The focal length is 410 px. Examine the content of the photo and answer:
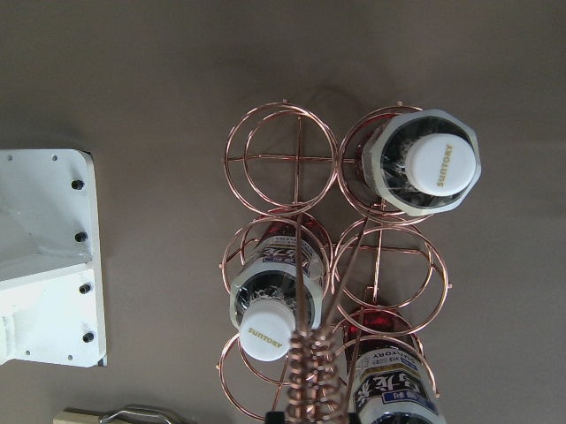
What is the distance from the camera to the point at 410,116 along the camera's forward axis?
232 mm

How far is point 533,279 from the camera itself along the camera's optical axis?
15.70 inches

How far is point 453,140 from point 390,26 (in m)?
0.24

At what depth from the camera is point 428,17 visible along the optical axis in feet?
1.25

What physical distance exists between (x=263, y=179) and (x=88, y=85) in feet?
0.71

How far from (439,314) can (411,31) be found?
0.28 meters

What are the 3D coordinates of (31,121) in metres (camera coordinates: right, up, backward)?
(-0.284, 0.105, -0.462)

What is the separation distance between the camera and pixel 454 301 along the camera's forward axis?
41.5cm

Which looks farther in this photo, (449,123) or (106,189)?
(106,189)

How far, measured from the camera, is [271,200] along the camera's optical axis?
413 millimetres

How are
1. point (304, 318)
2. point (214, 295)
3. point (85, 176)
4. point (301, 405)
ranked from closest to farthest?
point (301, 405) → point (304, 318) → point (85, 176) → point (214, 295)

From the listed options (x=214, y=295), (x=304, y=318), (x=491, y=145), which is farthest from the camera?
(x=214, y=295)

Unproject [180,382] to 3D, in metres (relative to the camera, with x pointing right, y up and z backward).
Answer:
(-0.120, -0.196, -0.479)

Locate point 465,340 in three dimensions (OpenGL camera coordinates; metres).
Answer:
(0.186, -0.129, -0.419)

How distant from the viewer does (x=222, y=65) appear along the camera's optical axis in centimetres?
42.0

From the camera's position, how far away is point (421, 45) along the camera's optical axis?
1.265ft

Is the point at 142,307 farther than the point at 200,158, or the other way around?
the point at 142,307

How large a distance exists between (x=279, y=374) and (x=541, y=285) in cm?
28.5

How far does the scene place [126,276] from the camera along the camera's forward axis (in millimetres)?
471

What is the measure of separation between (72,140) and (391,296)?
385 millimetres

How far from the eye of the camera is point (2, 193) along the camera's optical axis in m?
0.43

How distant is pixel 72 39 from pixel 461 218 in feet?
1.47
